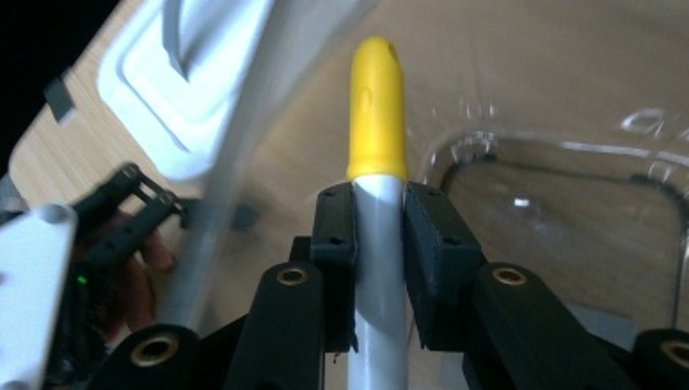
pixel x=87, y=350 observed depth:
15.2 cm
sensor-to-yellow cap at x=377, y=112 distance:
12.2 cm
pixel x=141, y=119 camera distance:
29.2 cm
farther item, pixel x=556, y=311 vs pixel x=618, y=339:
pixel x=618, y=339
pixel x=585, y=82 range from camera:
19.0 cm
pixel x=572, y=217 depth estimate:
17.7 cm
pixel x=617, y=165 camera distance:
17.6 cm
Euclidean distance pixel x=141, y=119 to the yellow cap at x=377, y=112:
24.0 cm
